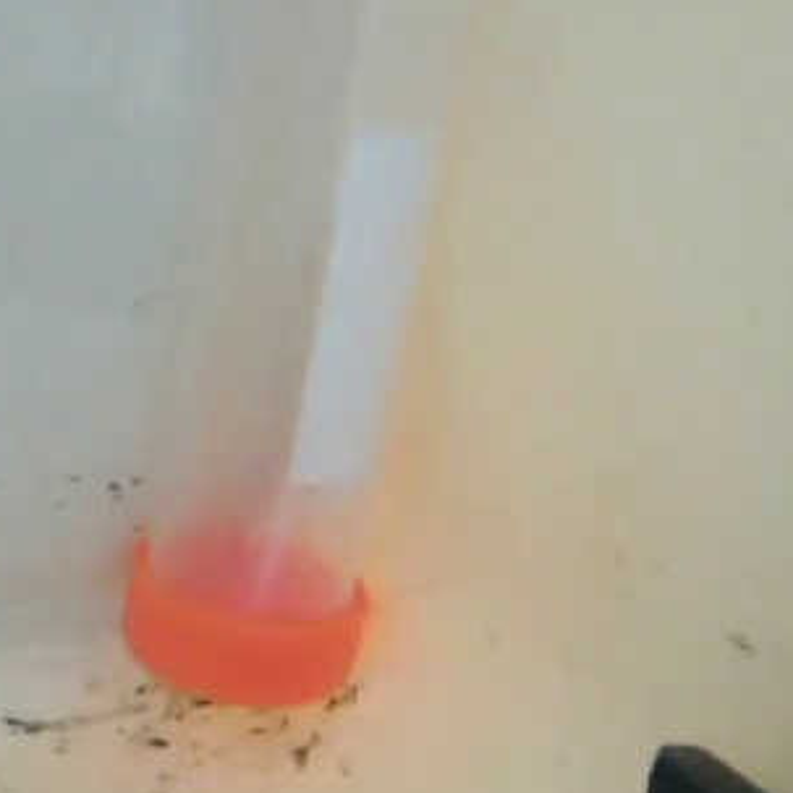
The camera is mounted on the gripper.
Prompt: Looking at the picture, what's the actual width of the orange-red screw cap?
Response: 1.1 inches

Prompt: What depth would a depth sensor at the camera report for the orange-red screw cap?
Response: 7.7 inches

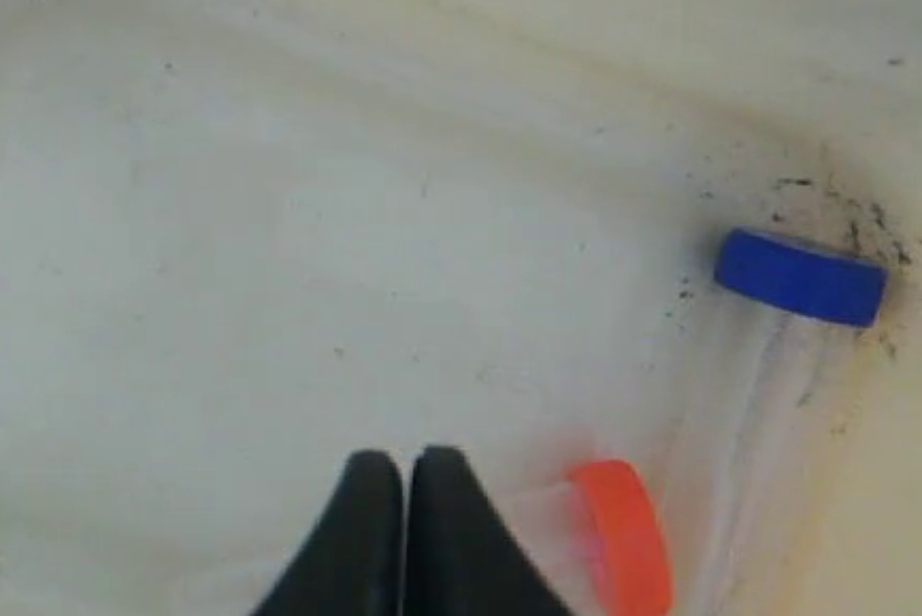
Prompt: Looking at the picture, what's the actual width of the blue screw cap at (799, 278)?
Response: 0.6 inches

Prompt: What depth would a depth sensor at the camera report for the blue screw cap at (799, 278)?
Response: 9.3 inches

